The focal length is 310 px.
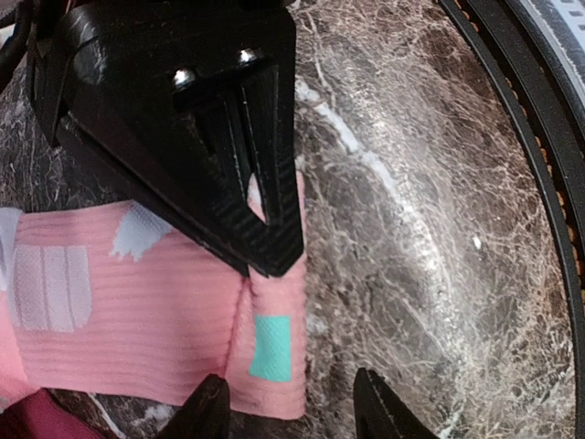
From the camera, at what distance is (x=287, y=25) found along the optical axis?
0.258ft

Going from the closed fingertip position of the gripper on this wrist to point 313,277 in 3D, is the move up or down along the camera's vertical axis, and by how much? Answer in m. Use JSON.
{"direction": "up", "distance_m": 0.033}

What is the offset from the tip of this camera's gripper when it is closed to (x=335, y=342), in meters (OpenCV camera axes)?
(0.017, -0.008, 0.020)

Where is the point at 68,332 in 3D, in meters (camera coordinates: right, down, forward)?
(-0.100, 0.052, 0.115)

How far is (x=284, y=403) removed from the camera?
3.78 inches

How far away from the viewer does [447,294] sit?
0.358 feet

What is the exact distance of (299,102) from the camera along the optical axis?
12.1cm

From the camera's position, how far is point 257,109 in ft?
0.287

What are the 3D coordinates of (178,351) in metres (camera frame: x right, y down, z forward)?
(-0.042, 0.052, 0.112)

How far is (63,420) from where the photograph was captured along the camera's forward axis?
11.4 centimetres

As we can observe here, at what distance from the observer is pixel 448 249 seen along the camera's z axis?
0.111m

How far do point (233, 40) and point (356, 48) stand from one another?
0.254 feet

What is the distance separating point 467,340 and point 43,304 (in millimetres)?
190

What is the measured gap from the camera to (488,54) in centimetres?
11.5

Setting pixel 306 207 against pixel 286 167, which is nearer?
pixel 286 167

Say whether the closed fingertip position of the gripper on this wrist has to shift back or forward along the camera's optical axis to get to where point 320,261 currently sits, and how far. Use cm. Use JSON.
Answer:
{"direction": "forward", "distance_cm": 2.3}

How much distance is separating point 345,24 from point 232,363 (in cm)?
15.0

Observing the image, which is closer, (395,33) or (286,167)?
(286,167)

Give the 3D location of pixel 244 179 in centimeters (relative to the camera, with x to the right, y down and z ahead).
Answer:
(-1.2, -1.3, 9.6)

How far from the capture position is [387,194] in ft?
0.377

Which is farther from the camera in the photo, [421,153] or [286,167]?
[421,153]

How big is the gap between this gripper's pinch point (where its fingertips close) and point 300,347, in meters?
0.014

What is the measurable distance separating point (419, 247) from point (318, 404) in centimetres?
7.3

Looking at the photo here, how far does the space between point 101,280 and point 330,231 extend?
3.87 inches

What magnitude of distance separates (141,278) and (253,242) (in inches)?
2.39
